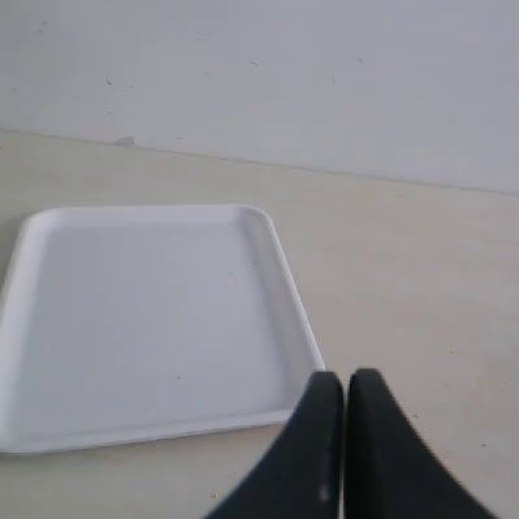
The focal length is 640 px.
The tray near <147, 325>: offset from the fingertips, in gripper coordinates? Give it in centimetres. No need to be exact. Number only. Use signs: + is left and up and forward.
13, -13, 28

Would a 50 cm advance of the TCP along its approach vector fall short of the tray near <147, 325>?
No.

